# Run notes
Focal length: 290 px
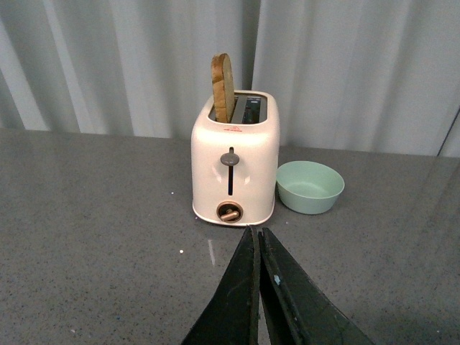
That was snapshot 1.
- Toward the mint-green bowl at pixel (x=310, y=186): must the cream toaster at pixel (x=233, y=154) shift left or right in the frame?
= right
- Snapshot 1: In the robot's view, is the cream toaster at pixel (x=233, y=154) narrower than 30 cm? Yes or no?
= Yes
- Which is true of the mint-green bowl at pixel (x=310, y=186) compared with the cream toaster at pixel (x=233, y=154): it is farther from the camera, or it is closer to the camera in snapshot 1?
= farther
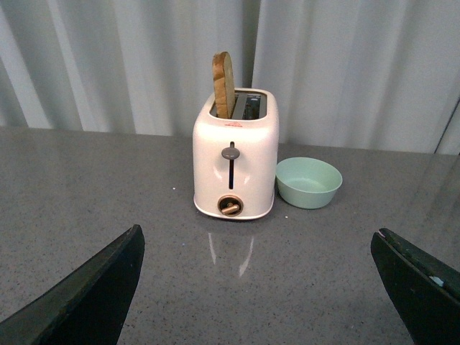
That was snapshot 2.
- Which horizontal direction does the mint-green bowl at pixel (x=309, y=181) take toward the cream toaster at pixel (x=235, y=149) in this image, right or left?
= left
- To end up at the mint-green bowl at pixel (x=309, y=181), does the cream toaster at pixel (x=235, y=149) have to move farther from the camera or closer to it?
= farther
